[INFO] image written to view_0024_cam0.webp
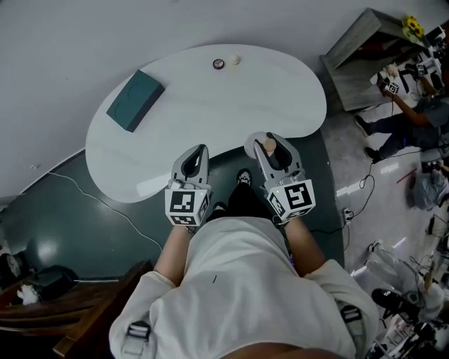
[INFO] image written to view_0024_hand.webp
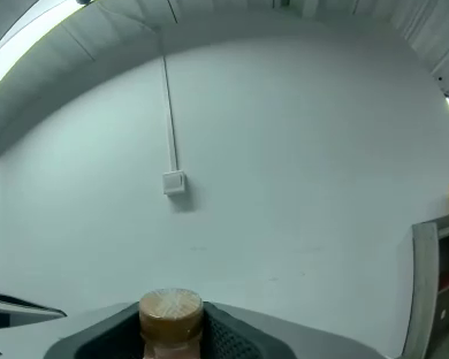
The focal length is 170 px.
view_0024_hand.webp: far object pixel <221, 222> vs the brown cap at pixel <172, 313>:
pixel <221, 222>
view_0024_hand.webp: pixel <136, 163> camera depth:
76.0 centimeters
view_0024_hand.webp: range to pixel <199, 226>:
65.6 centimeters
